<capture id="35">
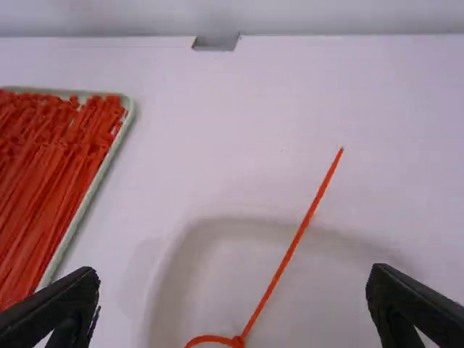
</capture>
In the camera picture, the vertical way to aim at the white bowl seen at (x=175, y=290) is down.
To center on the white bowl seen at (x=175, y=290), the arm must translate left.
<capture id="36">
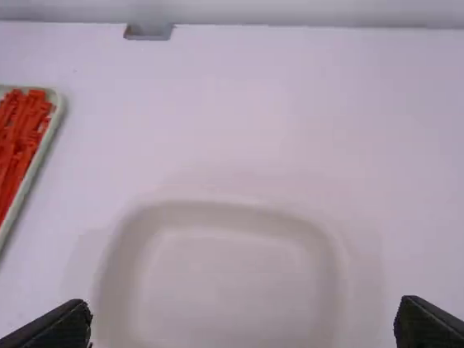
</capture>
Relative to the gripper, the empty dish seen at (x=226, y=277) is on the left.
